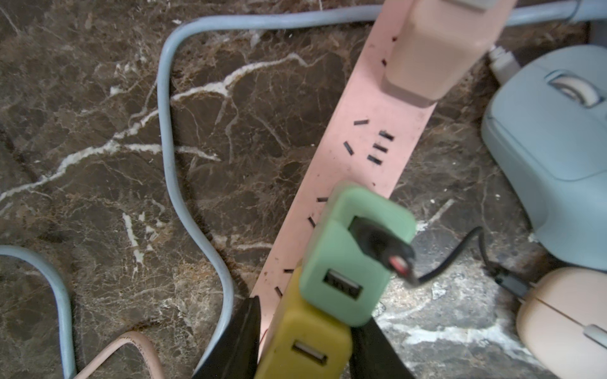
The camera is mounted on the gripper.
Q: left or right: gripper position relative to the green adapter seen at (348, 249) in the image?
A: left
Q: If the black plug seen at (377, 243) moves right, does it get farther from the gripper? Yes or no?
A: Yes.
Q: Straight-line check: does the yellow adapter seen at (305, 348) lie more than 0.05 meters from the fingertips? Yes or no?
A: No.
